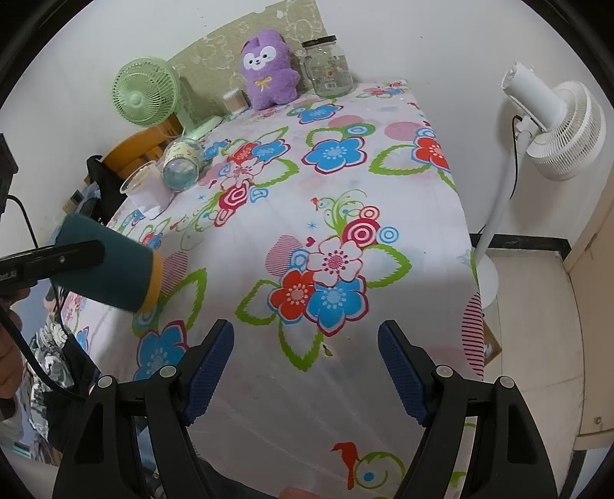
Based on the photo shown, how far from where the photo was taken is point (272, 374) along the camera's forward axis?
0.441ft

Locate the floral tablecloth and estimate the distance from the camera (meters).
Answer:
(345, 191), 0.211 meters

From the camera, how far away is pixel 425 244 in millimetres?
154

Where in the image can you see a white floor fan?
[556,126]

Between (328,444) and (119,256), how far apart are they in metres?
0.20

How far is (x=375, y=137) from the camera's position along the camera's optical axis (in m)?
0.26

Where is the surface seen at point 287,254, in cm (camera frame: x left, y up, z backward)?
(1.4, 0.6, -18.8)

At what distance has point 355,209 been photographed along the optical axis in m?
0.19

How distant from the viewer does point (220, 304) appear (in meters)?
0.18

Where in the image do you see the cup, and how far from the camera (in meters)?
(111, 268), 0.141 meters

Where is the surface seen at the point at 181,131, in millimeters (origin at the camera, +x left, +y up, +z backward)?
(439, 459, -658)

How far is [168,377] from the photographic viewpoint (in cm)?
6.7

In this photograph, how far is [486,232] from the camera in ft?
1.93

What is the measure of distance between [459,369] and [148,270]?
23.9 centimetres

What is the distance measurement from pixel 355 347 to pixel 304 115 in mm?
403

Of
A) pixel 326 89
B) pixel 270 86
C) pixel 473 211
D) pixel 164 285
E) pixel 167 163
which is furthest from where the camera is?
pixel 473 211

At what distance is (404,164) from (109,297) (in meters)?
0.30

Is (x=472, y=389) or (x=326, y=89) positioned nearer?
(x=472, y=389)

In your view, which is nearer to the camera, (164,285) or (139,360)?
(139,360)

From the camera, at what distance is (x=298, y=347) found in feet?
0.46
